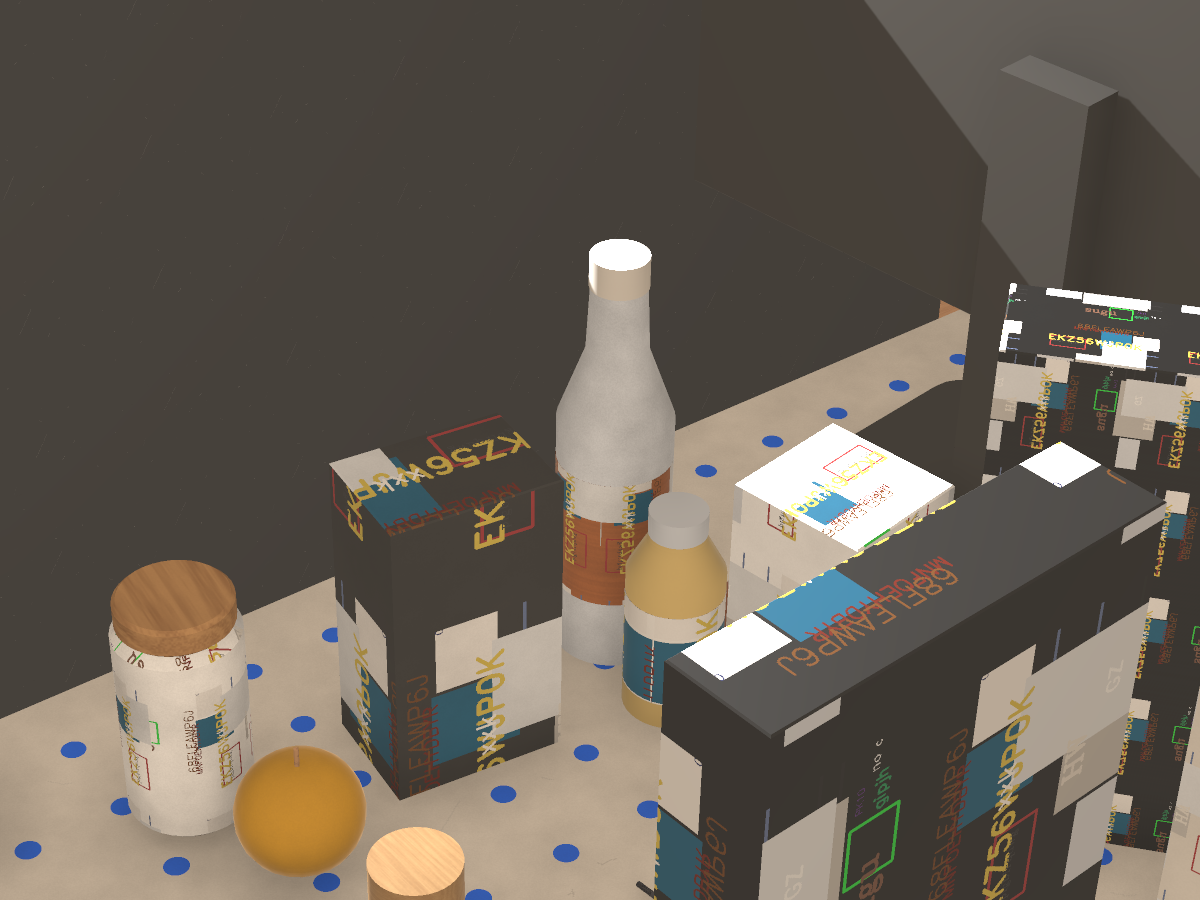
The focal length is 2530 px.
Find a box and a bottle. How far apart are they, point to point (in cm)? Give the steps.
Box: pixel (448, 602), depth ≈ 118.2 cm
Bottle: pixel (610, 450), depth ≈ 124.5 cm
Gap in the image plane ≈ 10.4 cm
Depth gap = 124.5 − 118.2 = 6.3 cm
Straight-line distance = √(gap in the image plane² + depth gap²) = √(10.4² + 6.3²) = 12.2 cm
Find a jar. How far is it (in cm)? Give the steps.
Location: (181, 695)
Opposite edges: (168, 561), (198, 835)
Size in the image = √((198 − 168)² + (835 − 561)²) = 276 px
Physical size ≈ 13.5 cm
Depth = focal length × physical size / size in the image = 2530 × 13.5 / 276 = 123.8 cm
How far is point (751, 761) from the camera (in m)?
0.84
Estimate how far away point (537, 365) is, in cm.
166.7
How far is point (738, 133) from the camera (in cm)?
147.5
